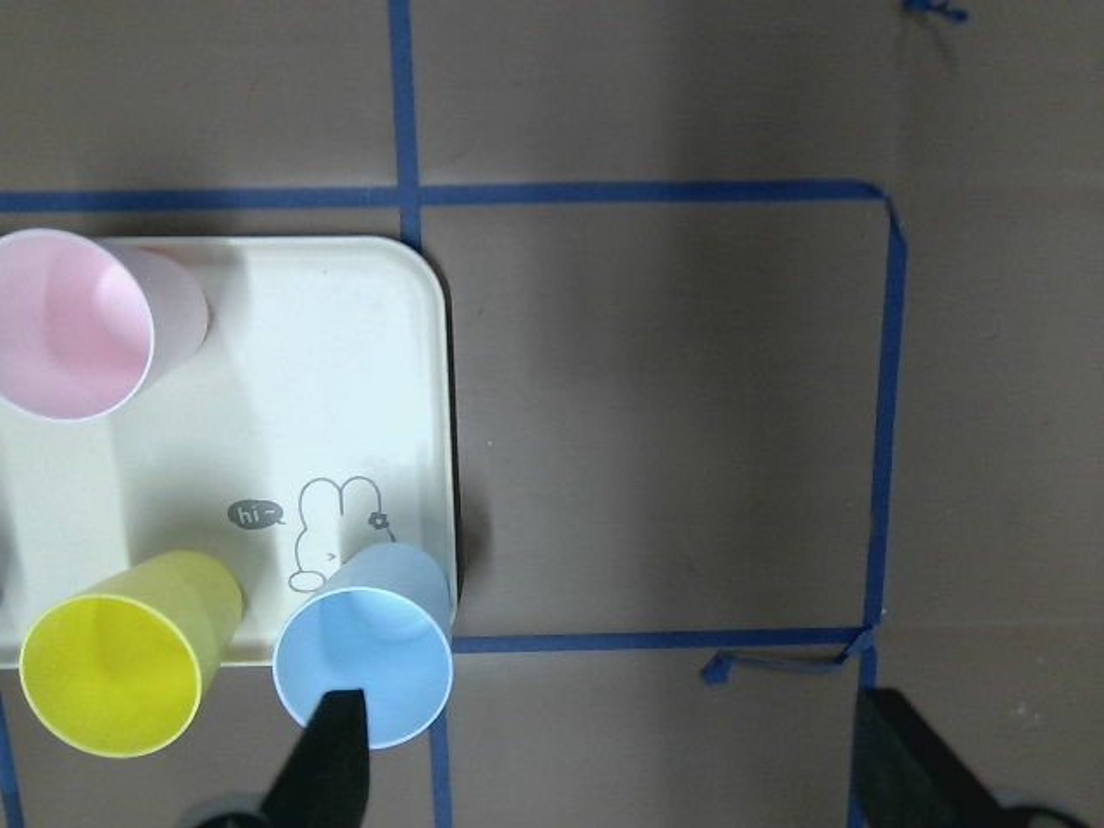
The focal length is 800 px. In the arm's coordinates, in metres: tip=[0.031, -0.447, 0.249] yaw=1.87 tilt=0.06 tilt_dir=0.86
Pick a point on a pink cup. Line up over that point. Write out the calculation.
Pink cup: pixel (100, 318)
Going straight down, the gripper lands at: (567, 447)
Error right in the picture ~ -0.221 m
Error up in the picture ~ 0.073 m
Picture right, in the arm's axes = (cos(yaw), sin(yaw)) = (cos(1.87), sin(1.87)) = (-0.295, 0.956)
Picture up, in the arm's axes = (-sin(yaw), cos(yaw)) = (-0.956, -0.295)
Move = error right * picture right + error up * picture up = -0.221 * (-0.295, 0.956) + 0.073 * (-0.956, -0.295) = (-0.005, -0.233) m
Goal = tip + move = (0.031, -0.447) + (-0.005, -0.233) = (0.026, -0.680) m
Length of the move = sqrt((-0.005)**2 + (-0.233)**2) = 0.233 m
Lined up before the move (within 0.02 m)? 0.233 >= 0.02, so no
